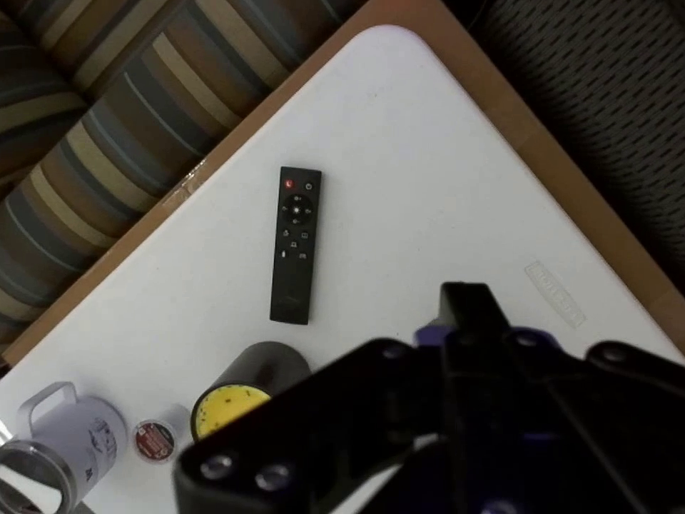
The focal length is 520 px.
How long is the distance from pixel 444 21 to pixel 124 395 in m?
0.509

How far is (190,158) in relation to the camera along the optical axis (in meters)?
0.589

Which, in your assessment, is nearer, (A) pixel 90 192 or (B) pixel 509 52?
(B) pixel 509 52

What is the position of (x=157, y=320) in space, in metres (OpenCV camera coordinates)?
(-0.193, 0.066, 0.562)

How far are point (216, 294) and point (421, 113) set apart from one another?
10.69 inches

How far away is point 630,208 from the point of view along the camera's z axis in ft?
1.767

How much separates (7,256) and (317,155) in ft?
1.290

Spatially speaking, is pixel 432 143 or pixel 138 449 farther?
pixel 138 449

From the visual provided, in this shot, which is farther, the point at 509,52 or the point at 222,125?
the point at 222,125

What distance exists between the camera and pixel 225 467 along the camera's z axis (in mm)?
86

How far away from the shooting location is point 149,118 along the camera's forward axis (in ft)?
1.879

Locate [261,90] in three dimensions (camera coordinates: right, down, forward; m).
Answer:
(-0.085, -0.177, 0.562)

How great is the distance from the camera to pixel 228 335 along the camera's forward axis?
553 millimetres

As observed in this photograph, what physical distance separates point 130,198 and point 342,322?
0.914ft

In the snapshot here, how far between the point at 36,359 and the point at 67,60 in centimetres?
44.6

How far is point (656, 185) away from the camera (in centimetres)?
51.1

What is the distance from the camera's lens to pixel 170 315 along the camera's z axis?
55.8 cm

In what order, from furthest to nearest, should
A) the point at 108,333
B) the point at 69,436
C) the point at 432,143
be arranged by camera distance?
the point at 108,333 → the point at 69,436 → the point at 432,143

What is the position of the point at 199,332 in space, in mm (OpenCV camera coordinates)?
(-148, 79, 557)

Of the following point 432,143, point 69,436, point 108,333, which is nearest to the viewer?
point 432,143

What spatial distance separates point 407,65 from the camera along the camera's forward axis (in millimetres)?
472

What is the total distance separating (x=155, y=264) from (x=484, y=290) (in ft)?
1.492

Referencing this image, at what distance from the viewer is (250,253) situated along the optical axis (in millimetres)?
531
